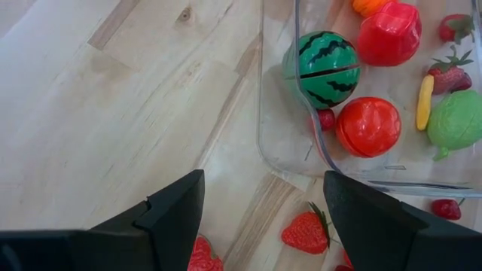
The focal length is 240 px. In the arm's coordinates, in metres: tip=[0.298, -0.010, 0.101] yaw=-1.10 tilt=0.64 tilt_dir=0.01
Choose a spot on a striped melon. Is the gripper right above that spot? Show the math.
Striped melon: at (324, 68)
Going straight down, the gripper lands at: (217, 185)
Error right in the picture ~ 0.067 m
Error up in the picture ~ 0.085 m
Picture right, in the arm's axes = (cos(yaw), sin(yaw)) = (cos(-1.10), sin(-1.10)) = (0.454, -0.891)
Picture up, in the arm's axes = (-sin(yaw), cos(yaw)) = (0.891, 0.454)
Move = error right * picture right + error up * picture up = 0.067 * (0.454, -0.891) + 0.085 * (0.891, 0.454) = (0.106, -0.021) m
Goal = tip + move = (0.298, -0.010) + (0.106, -0.021) = (0.404, -0.031) m
Distance to move = sqrt(0.106**2 + (-0.021)**2) = 0.108 m
Lined up (within 0.02 m)? 0.108 >= 0.02, so no
